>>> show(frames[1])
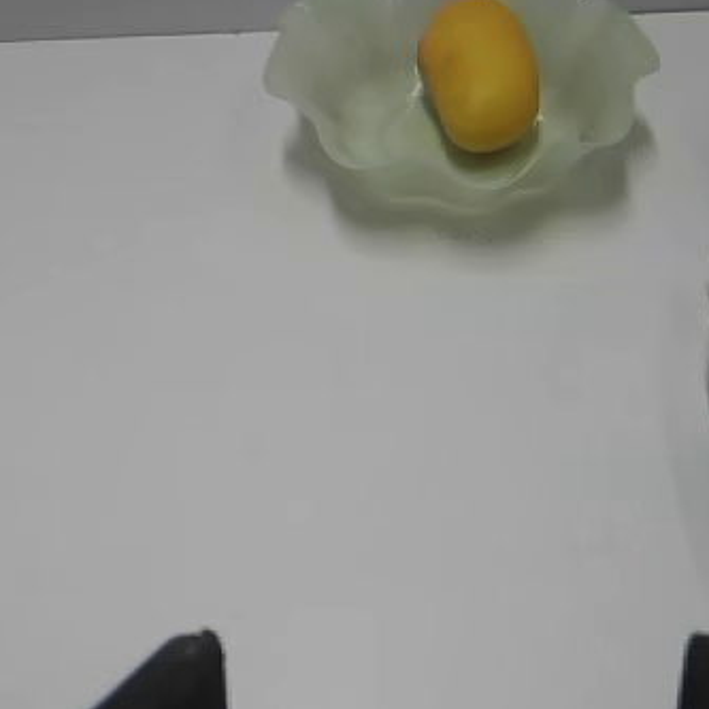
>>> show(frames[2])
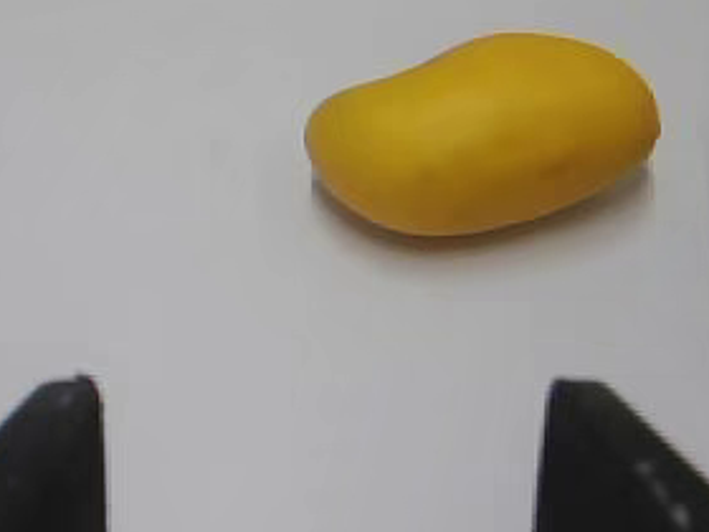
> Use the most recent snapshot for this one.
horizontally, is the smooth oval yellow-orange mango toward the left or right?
right
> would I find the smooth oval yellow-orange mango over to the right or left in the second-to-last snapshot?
right
